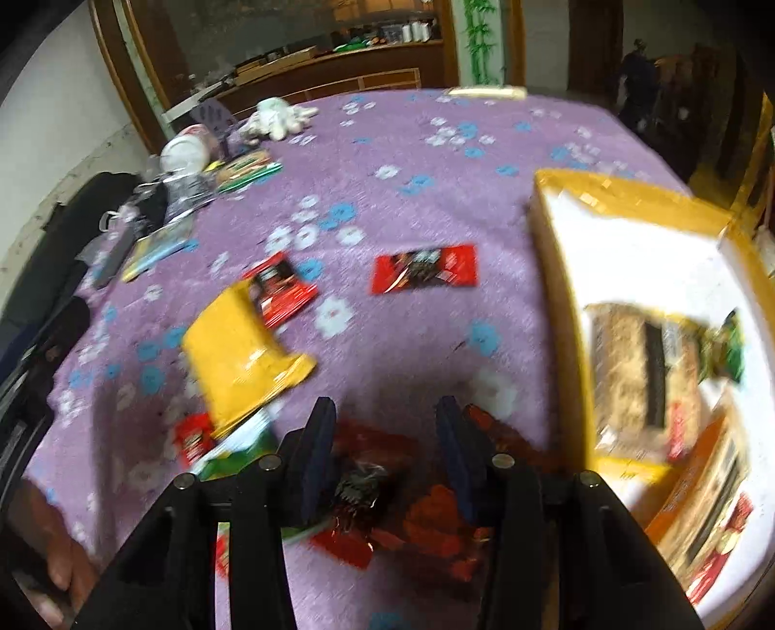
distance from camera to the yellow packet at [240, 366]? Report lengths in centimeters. about 14.0 cm
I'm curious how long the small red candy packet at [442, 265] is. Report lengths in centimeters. about 6.5 cm
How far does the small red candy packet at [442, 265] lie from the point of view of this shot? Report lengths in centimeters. about 17.3 cm
